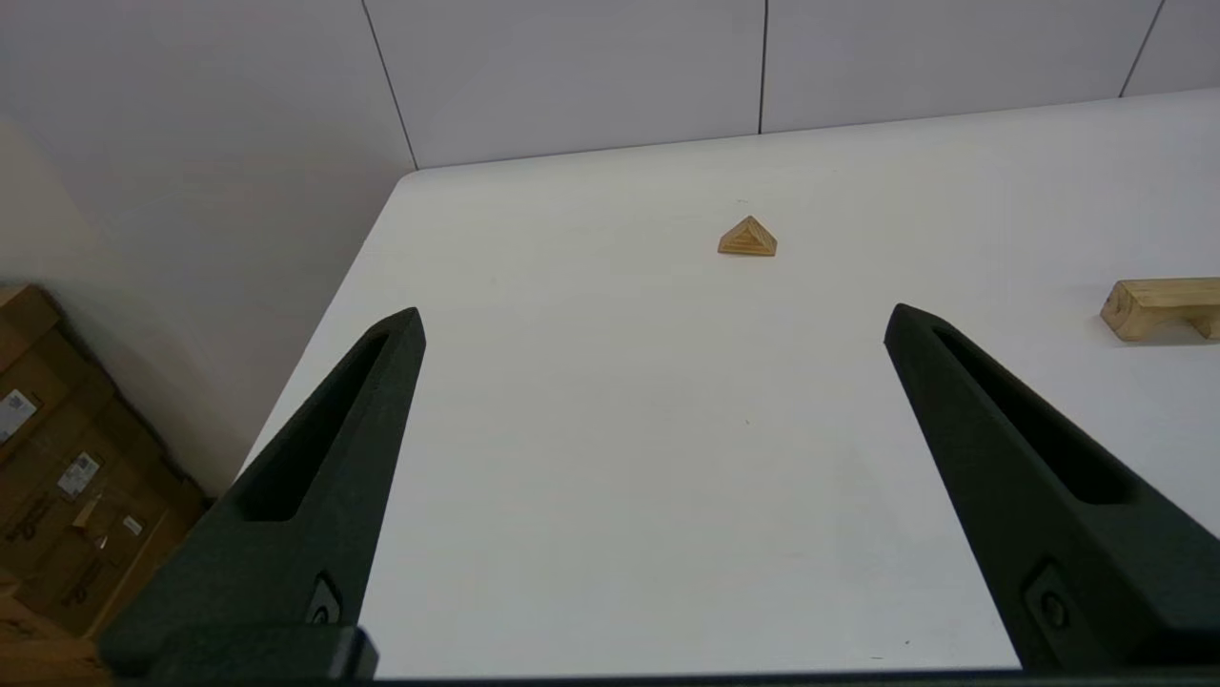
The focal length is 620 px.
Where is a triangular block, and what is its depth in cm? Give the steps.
Location: (747, 238)
Opposite edges: (724, 234), (774, 237)
Span in the image = sqrt((774 - 724)^2 + (237 - 234)^2) = 50 px
True span ≈ 4.1 cm
Distance = focal length * true span / span in the image = 620 * 4.1 / 50 = 50.8 cm
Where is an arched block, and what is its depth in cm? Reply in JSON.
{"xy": [1158, 307], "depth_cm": 38.2}
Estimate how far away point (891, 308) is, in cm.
45.1
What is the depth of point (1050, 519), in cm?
7.6
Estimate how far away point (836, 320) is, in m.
0.447
